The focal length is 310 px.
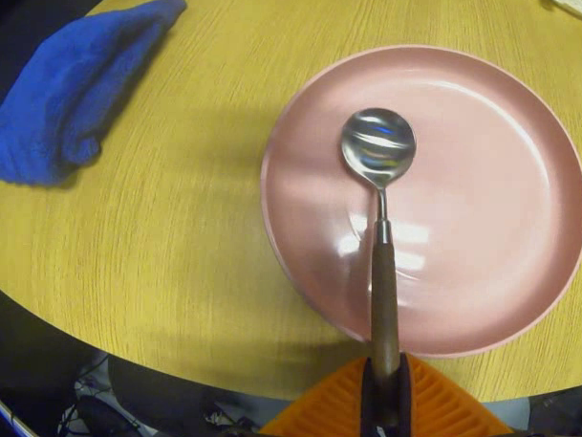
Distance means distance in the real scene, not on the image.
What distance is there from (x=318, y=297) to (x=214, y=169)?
0.350 feet

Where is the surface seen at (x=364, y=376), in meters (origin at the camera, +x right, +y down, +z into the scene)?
(0.025, 0.073, 0.109)

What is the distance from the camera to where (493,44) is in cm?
19.1

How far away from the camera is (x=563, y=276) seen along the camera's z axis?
13.1 centimetres

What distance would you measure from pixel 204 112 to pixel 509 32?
28.1 cm

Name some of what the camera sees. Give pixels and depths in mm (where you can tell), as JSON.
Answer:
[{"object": "spoon", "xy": [379, 207], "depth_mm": 158}, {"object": "wooden worktop", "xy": [182, 246], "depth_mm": 183}, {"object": "pink plate", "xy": [478, 207], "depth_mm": 163}, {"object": "crumpled blue towel", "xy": [62, 102]}]

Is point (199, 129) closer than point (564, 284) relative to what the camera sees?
No

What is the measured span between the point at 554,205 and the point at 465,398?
0.156 meters

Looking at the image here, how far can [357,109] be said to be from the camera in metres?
0.175

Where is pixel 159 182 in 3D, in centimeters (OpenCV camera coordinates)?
(-8.8, -2.7, 19.2)

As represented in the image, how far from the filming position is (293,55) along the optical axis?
0.199m

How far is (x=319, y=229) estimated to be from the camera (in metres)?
0.166

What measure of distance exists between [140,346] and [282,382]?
0.323 feet

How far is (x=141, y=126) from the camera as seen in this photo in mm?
202

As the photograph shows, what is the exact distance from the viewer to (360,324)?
0.149m

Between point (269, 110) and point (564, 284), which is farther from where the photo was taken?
point (269, 110)

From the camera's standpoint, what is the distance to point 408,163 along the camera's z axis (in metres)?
0.159
